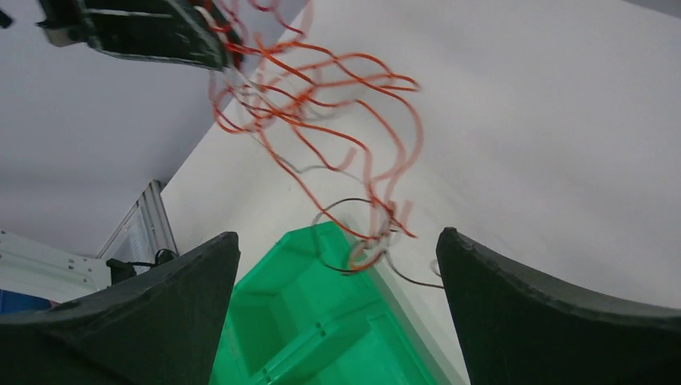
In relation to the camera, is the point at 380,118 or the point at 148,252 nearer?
the point at 380,118

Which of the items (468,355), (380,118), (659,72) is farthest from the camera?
(380,118)

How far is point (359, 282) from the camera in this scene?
0.391 meters

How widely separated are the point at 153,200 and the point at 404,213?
24.34 inches

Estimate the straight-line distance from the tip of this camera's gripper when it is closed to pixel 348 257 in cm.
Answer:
27.1

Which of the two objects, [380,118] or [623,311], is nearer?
[623,311]

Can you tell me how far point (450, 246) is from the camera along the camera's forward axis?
0.442 feet

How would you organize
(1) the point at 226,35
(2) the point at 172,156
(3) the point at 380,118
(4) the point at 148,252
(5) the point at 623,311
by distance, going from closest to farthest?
(5) the point at 623,311, (1) the point at 226,35, (3) the point at 380,118, (4) the point at 148,252, (2) the point at 172,156

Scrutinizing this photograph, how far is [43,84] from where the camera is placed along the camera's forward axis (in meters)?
0.597

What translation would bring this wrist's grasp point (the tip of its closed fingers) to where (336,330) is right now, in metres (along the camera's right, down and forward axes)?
(-0.004, 0.119, 0.199)

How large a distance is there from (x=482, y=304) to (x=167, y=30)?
0.197 metres

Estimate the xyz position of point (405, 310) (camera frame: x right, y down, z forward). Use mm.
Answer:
(74, 130, 394)

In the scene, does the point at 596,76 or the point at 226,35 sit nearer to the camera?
the point at 226,35

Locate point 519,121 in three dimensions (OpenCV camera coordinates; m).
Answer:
(0.196, -0.082, 0.380)

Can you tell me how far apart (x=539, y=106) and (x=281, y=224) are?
1.238 ft

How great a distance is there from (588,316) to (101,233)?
1019 mm

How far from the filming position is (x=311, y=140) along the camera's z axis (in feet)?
1.814

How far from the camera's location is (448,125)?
0.427 metres

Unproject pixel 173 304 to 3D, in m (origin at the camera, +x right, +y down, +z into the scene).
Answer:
(-0.044, 0.029, 0.090)

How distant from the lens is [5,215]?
2.341 ft

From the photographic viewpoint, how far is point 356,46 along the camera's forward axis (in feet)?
1.828

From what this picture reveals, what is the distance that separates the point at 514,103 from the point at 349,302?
0.288 metres

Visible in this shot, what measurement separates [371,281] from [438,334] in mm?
89

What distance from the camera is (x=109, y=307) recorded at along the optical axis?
2.79 inches

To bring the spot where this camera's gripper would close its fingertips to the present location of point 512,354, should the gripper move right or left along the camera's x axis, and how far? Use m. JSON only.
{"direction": "right", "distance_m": 0.044}

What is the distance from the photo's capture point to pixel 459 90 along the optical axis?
0.432 metres

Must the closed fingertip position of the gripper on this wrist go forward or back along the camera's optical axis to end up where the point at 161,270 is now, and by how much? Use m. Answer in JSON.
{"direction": "back", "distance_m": 0.050}
